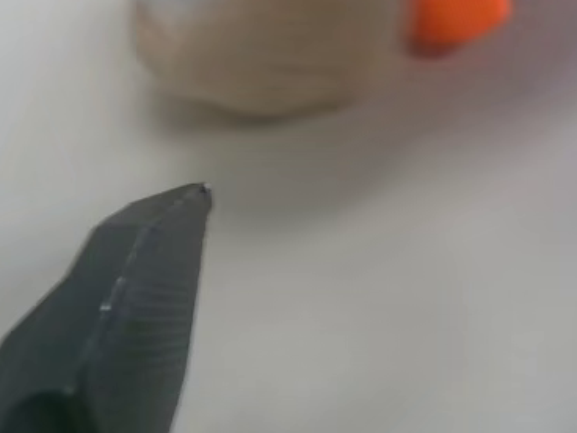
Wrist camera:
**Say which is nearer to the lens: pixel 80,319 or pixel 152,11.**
pixel 80,319

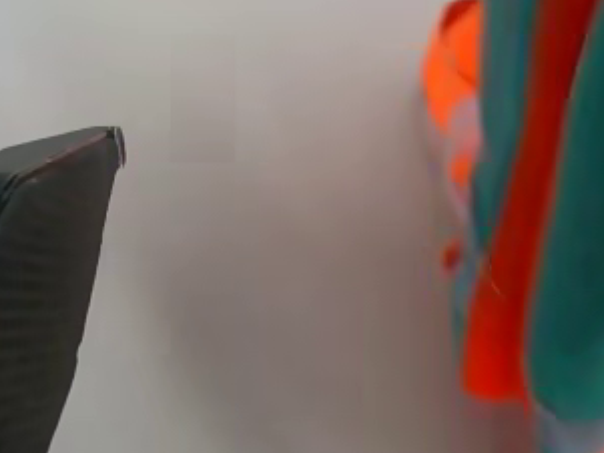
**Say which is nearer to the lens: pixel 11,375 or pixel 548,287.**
pixel 11,375

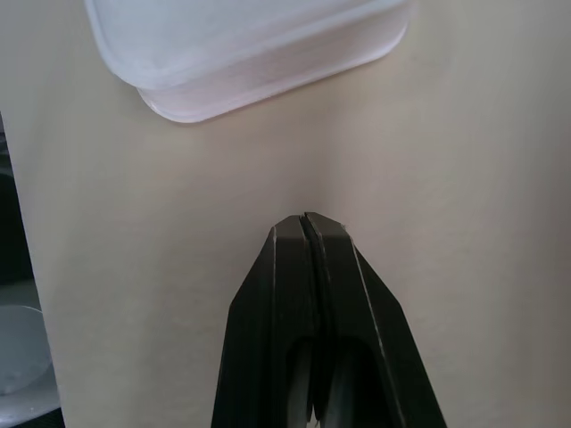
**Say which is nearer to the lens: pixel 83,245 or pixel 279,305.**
pixel 279,305

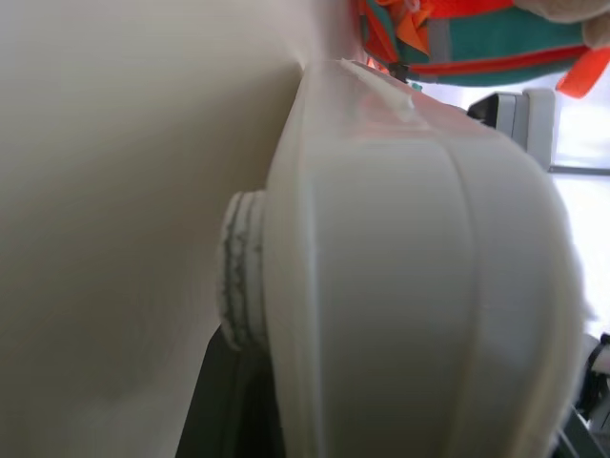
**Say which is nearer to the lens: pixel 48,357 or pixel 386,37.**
pixel 48,357

